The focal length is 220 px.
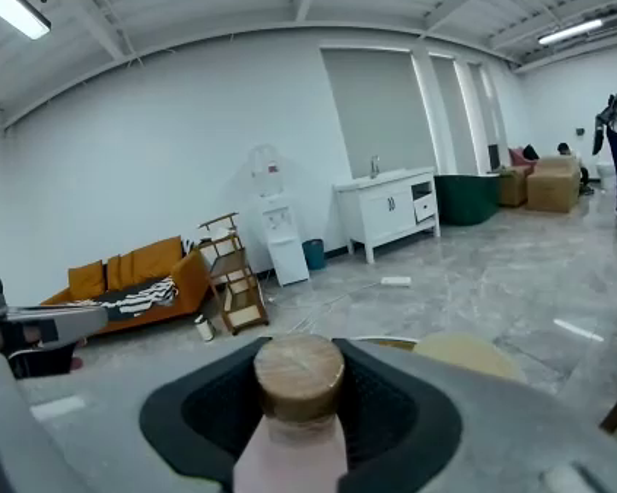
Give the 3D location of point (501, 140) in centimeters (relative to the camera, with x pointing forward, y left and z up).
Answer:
(300.8, -352.0, 185.3)

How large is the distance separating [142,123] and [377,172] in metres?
2.55

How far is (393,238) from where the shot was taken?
209.7 cm

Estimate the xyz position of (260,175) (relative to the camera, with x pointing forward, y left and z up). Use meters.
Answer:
(1.848, 0.423, 0.619)

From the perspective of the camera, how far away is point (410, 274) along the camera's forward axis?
66.40 inches

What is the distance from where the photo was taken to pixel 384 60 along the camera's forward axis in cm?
226.4

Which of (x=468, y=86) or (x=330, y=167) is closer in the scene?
(x=330, y=167)

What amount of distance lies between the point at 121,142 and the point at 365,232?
258.5cm

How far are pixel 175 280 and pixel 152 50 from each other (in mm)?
2253

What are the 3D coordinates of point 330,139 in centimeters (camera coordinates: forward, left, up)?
(220.1, -23.9, 114.8)

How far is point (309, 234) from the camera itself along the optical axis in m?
2.36

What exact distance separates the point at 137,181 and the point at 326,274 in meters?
2.08

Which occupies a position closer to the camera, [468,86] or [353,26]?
[353,26]

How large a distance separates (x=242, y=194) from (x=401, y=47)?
291.6cm

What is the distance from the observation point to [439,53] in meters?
2.39

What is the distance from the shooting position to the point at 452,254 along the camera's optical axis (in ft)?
5.86

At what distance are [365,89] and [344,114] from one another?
0.48 metres

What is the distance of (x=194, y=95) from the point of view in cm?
176.6

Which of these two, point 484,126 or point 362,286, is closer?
point 362,286

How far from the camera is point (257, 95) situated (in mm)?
1926

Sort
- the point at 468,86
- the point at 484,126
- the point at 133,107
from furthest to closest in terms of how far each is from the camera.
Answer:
the point at 484,126 > the point at 468,86 > the point at 133,107

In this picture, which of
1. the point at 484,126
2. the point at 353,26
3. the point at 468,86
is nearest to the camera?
the point at 353,26

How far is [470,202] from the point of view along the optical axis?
2.18m
